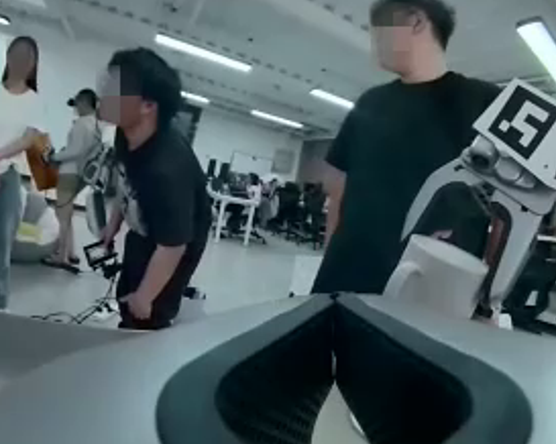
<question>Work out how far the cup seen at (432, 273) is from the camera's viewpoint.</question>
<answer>From where the picture was taken, the cup seen at (432, 273) is about 25.3 cm away.</answer>
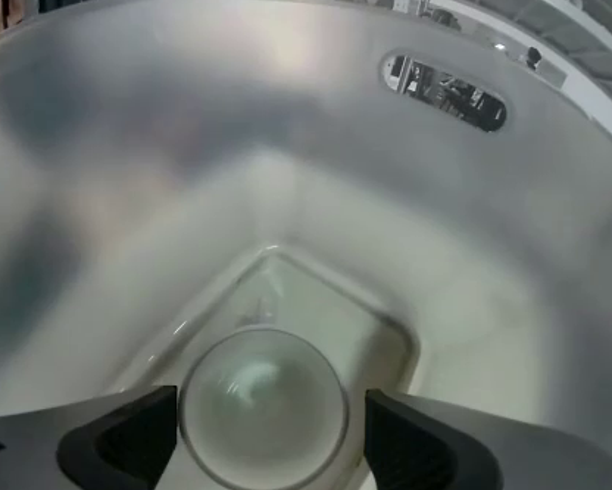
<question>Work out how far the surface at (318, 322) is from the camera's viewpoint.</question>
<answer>From where the picture was taken, the surface at (318, 322) is about 22.7 cm away.</answer>
